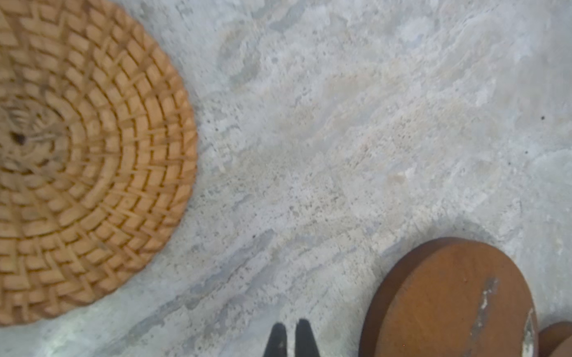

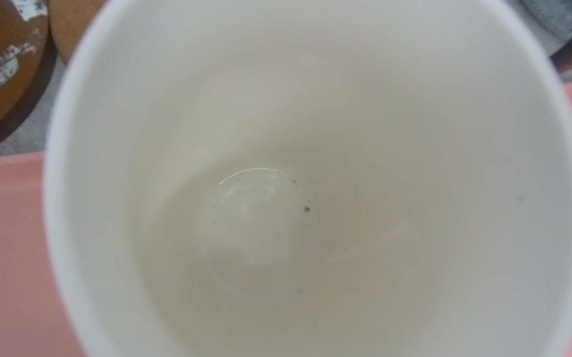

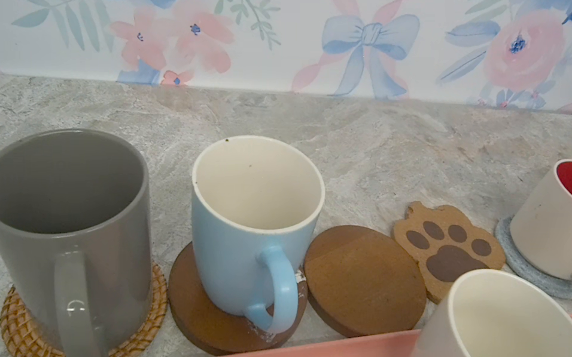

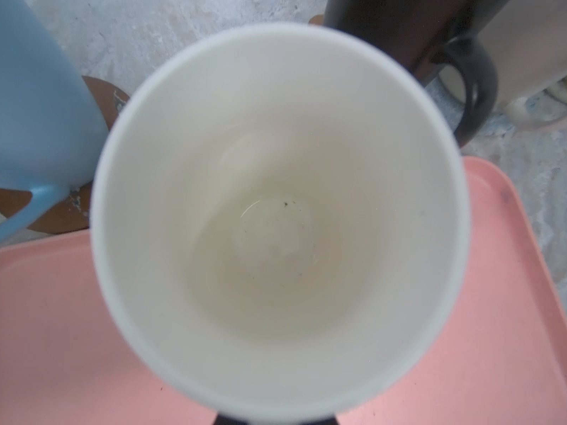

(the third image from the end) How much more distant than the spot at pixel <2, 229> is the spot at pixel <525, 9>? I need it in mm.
73 mm
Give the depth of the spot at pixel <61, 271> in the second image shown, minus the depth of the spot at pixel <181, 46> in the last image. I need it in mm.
-151 mm
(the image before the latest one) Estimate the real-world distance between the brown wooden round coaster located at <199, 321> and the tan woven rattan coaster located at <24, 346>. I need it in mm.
111 mm
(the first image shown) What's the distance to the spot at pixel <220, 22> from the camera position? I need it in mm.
113 mm
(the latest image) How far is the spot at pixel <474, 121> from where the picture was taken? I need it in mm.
121 mm
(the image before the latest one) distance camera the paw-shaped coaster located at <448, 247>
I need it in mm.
398 mm
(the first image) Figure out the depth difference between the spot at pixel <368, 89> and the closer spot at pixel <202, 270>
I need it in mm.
24 mm
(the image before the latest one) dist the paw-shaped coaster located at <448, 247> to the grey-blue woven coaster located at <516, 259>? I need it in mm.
75 mm
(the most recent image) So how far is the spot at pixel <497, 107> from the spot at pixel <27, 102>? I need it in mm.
291 mm
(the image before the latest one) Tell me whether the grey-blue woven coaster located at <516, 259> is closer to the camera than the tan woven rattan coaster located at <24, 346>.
no
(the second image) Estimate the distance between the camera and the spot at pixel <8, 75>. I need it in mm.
141 mm
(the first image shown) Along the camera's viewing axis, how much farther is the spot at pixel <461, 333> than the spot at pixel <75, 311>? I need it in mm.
41 mm
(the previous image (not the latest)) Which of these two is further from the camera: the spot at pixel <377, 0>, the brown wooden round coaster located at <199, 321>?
the spot at pixel <377, 0>
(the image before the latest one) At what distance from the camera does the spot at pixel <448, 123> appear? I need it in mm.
588 mm
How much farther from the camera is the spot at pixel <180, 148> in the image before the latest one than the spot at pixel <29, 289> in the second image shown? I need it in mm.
303 mm
